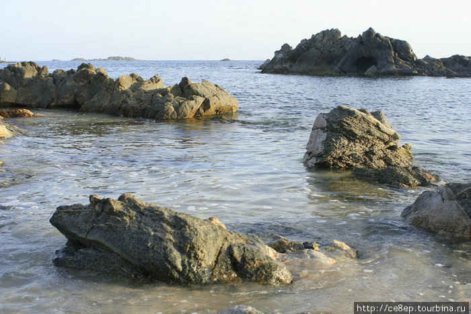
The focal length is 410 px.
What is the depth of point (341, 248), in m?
4.316
